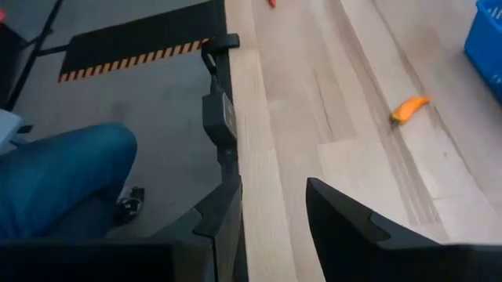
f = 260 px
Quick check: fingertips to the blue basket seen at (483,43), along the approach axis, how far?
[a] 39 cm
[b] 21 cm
b
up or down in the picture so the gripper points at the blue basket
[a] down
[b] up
b
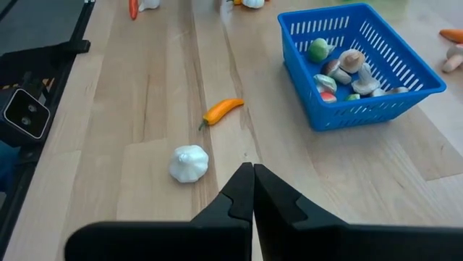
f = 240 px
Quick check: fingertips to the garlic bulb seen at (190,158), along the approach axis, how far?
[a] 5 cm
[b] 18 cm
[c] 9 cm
c
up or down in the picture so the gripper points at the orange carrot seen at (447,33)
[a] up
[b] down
a
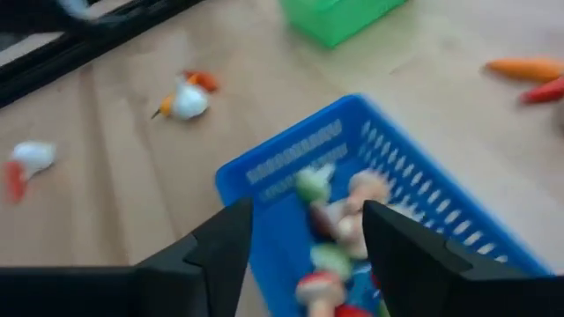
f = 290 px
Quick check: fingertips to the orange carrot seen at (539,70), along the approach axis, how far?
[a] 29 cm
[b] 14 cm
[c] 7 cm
b
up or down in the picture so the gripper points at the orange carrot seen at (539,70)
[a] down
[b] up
b
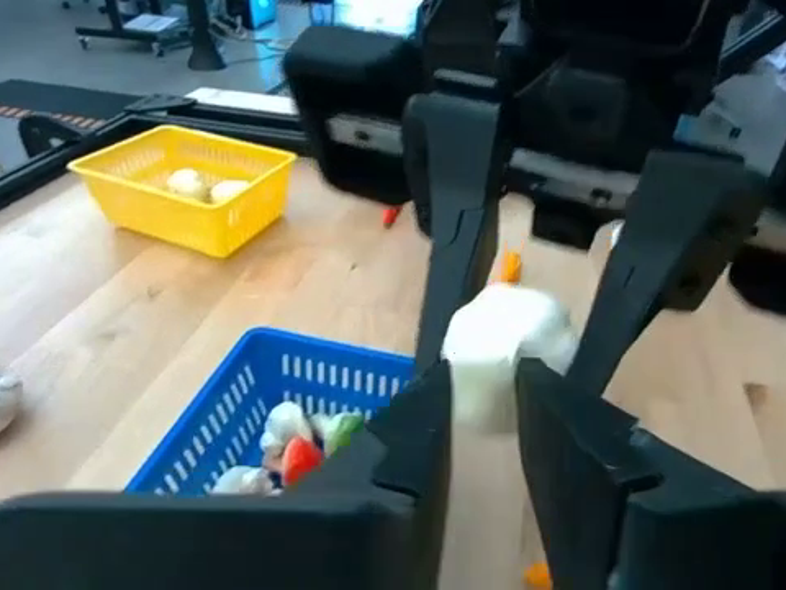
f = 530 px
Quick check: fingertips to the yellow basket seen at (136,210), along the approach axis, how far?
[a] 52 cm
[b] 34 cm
b
